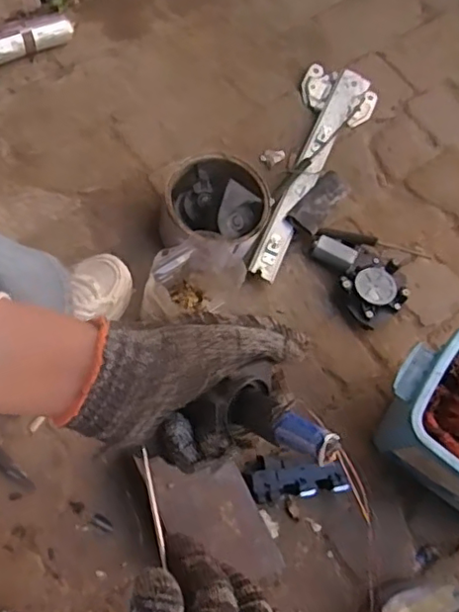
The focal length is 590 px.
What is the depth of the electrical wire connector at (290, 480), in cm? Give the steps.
Edges: (246, 483), (343, 468)
True span ≈ 13.2 cm
Apparent span = √((343 - 246)² + (483 - 468)²) = 98 px
Depth = focal length × true span / apparent span = 590 × 13.2 / 98 = 79.5 cm
